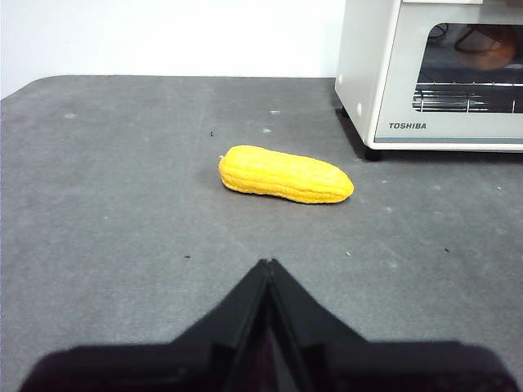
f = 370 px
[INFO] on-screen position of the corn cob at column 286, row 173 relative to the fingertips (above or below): Above
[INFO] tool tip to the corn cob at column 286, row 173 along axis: 9 in
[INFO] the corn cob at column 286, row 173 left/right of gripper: Right
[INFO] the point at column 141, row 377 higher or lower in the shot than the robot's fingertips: Lower
